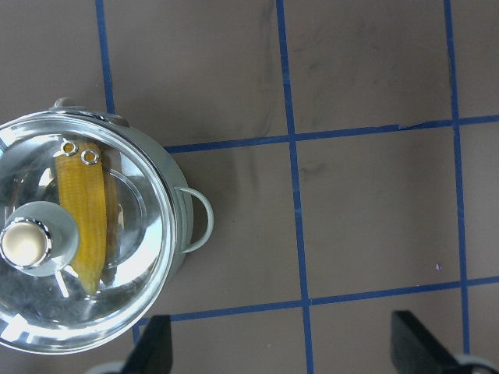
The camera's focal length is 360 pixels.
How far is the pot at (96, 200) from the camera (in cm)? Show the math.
Actual span ≈ 23.7 cm
Opposite edges: (106, 114), (106, 341)
Span in pixels = 341 − 114 = 227 px
Depth = focal length × actual span ÷ span in pixels = 360 × 23.7 ÷ 227 = 37.6 cm
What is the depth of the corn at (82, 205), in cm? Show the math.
Actual span ≈ 17.1 cm
Opposite edges: (75, 141), (93, 294)
Span in pixels = √((93 − 75)² + (294 − 141)²) = 154 px
Depth = focal length × actual span ÷ span in pixels = 360 × 17.1 ÷ 154 = 40.0 cm
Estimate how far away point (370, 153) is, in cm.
51.1
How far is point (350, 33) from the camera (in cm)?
49.8
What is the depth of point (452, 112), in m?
0.513
